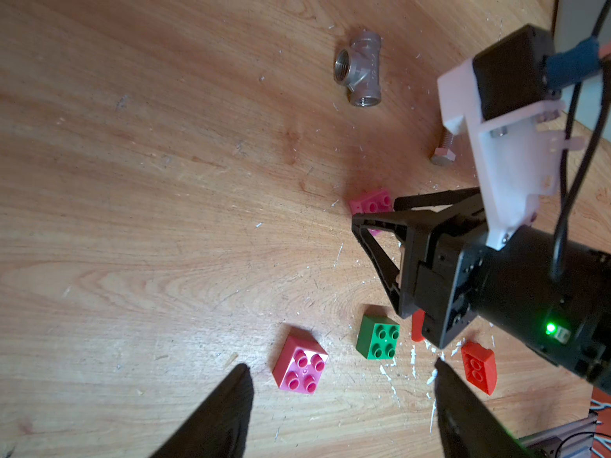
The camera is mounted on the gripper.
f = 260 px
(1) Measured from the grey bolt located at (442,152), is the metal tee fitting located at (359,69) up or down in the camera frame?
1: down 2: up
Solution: 2
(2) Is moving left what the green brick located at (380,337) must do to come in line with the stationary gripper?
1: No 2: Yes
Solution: 2
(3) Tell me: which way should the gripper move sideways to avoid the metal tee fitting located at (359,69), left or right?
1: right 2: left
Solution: 2
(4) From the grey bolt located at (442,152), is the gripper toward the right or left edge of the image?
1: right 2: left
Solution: 2
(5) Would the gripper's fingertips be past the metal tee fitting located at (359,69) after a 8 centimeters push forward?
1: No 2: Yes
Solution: 1
